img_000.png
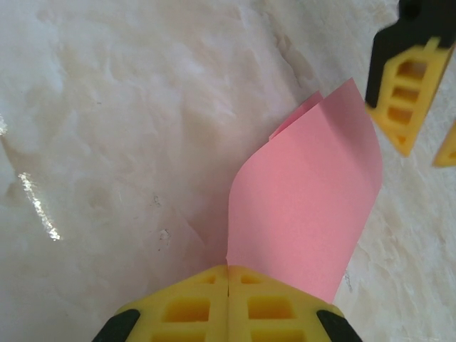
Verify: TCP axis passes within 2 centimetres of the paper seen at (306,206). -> No.
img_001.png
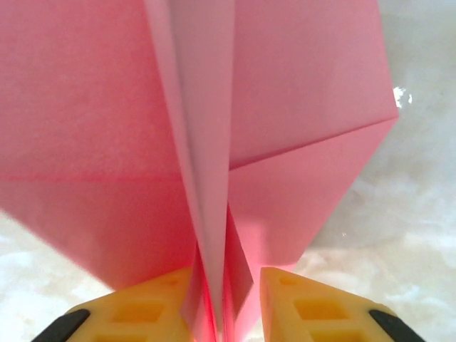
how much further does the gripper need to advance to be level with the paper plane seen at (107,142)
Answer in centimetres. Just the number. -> 1.2
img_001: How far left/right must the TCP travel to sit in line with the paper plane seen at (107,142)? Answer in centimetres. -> left by 3.7
